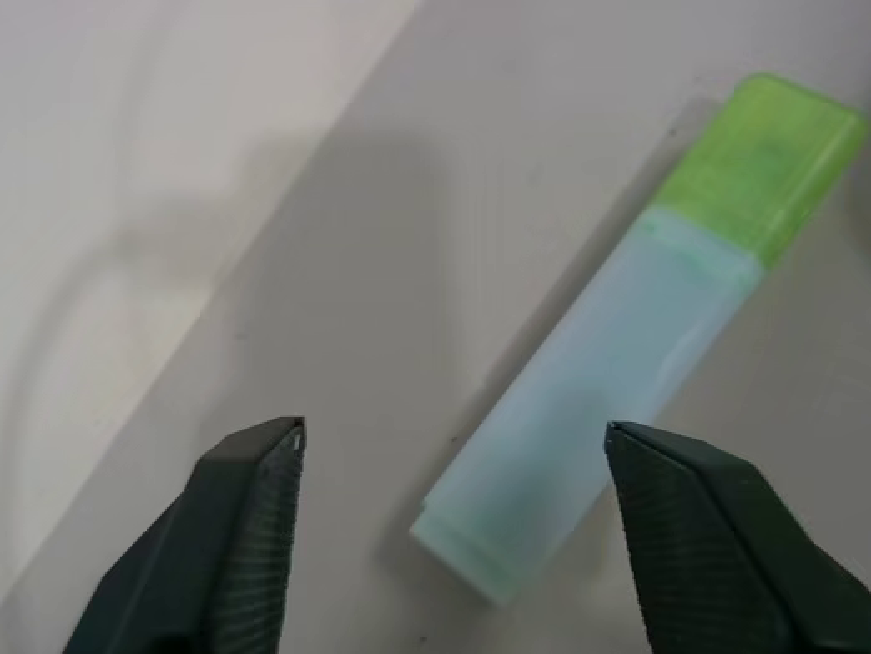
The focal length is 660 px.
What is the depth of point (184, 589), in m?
0.06
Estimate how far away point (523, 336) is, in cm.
13.7
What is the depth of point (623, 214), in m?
0.14
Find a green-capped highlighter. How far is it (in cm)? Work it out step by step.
Pixel: (633, 337)
Opposite edges: (454, 572), (816, 93)
Size in pixels = √((816 - 454)² + (572 - 93)²) = 600 px
True size ≈ 10.7 cm
Depth = focal length × true size / size in pixels = 660 × 10.7 / 600 = 11.8 cm
